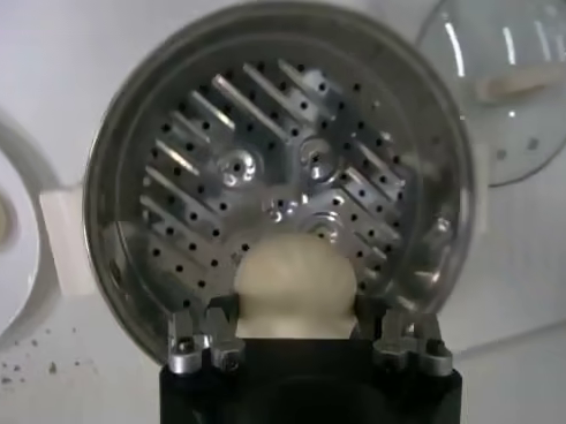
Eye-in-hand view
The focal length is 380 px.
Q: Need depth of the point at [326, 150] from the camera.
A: ~0.351 m.
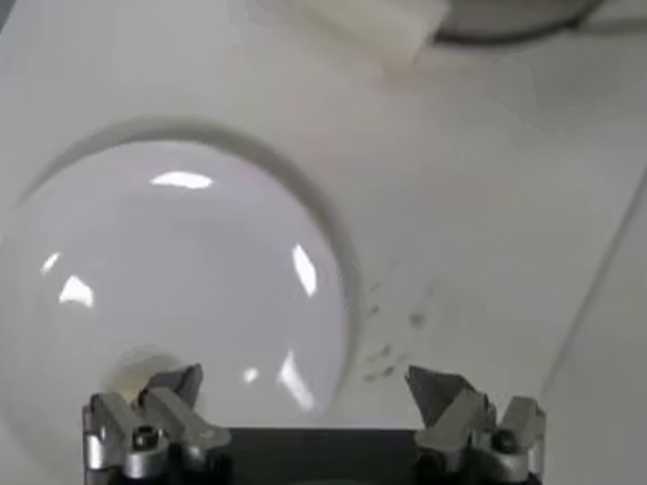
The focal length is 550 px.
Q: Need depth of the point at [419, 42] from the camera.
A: ~0.312 m.
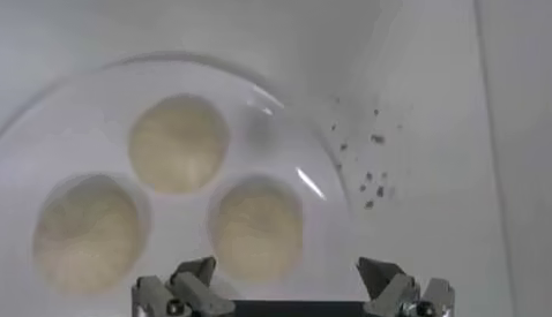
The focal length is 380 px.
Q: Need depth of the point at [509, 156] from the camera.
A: ~0.423 m.
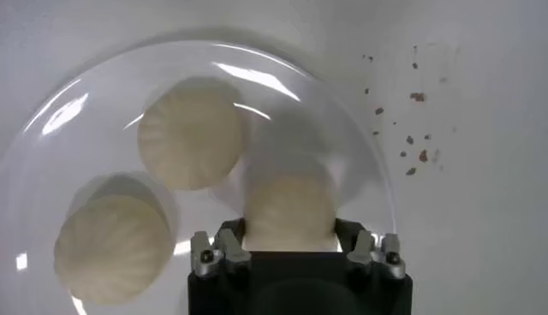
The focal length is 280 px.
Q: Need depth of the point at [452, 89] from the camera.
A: ~0.267 m.
